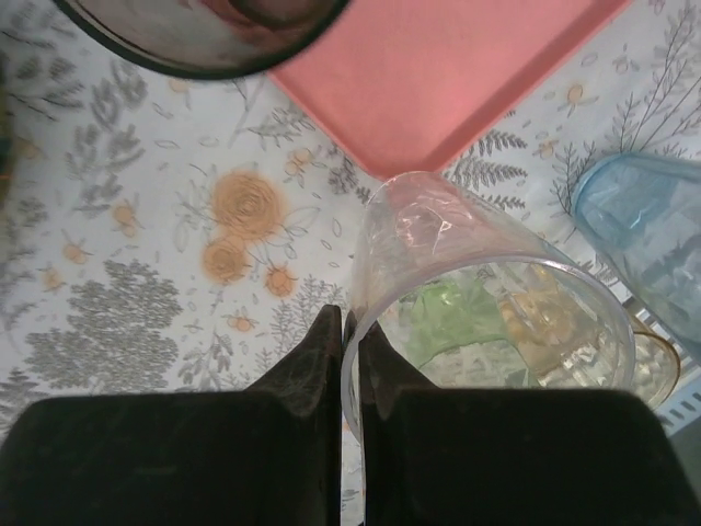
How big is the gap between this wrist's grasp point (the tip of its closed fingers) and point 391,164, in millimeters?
128

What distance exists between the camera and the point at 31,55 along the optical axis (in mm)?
225

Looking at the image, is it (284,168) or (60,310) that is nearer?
(284,168)

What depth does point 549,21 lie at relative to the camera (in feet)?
0.716

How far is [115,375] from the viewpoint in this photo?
1.075ft

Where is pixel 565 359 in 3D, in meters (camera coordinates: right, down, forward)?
(0.071, 0.031, 0.138)

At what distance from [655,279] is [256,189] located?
0.690 ft

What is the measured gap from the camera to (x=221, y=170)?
0.255m

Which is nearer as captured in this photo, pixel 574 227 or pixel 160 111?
pixel 160 111

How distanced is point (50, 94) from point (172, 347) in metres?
0.179

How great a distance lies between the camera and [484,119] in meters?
0.238

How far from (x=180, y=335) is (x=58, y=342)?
91mm

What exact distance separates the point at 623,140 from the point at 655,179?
0.184 ft

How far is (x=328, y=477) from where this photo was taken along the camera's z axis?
0.069 metres

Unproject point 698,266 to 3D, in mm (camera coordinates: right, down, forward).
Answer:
(136, 1, 163)

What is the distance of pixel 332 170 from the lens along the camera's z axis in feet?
0.842

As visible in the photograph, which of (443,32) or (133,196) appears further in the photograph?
(133,196)

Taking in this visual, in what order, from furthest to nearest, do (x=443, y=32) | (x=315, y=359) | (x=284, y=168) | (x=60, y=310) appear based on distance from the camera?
(x=60, y=310)
(x=284, y=168)
(x=443, y=32)
(x=315, y=359)

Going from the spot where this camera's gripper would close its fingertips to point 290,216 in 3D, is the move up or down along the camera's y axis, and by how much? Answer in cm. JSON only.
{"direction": "up", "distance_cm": 4.8}

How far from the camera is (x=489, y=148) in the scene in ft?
0.825

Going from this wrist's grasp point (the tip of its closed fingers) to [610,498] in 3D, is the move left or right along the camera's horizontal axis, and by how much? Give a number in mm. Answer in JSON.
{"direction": "right", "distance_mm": 17}

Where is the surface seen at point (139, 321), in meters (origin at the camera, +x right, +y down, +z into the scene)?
(-0.148, 0.041, 0.305)

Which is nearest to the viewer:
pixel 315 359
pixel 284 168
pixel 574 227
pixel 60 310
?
pixel 315 359

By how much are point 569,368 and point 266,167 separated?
0.191 meters

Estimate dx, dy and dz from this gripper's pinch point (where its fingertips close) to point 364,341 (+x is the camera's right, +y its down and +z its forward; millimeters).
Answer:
(3, 1, -40)

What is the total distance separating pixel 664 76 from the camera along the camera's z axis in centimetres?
23.5

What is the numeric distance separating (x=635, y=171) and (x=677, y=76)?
64 millimetres
